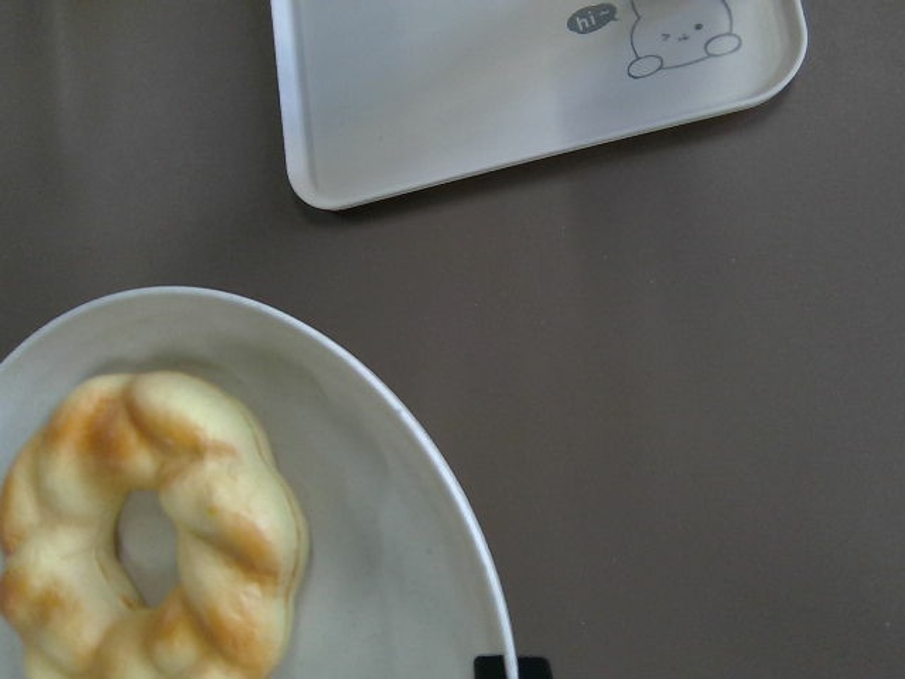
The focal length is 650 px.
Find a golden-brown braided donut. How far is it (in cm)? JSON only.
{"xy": [161, 432], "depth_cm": 17.4}
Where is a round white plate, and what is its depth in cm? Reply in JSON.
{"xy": [400, 594], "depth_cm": 17.5}
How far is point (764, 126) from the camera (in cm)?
34.6
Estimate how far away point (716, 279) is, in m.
0.347
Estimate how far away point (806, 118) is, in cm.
33.9
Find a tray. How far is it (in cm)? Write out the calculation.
Position in the image: (406, 95)
Edge pixels: (282, 104), (754, 104)
Span in pixels = 754 - 282 = 472 px
Real span ~ 28.9 cm
Distance from the camera = focal length * real span / span in pixels = 650 * 28.9 / 472 = 39.8 cm
